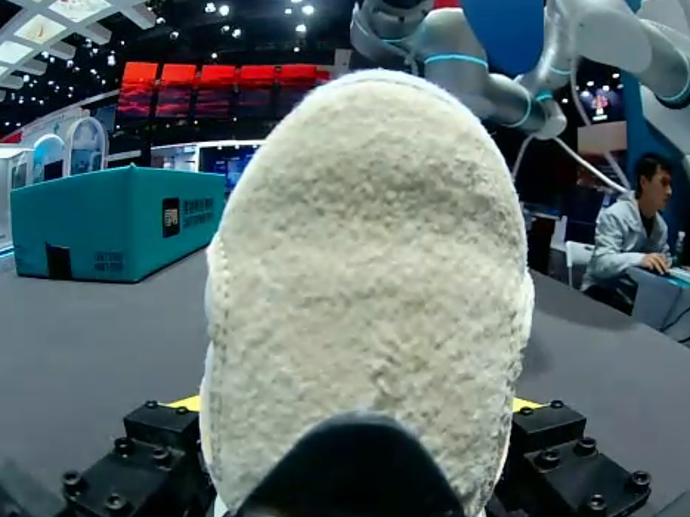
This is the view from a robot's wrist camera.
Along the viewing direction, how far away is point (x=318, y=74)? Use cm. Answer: 553.9 cm.
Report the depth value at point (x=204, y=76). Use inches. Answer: 199.6 in.
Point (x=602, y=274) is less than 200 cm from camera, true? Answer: Yes.
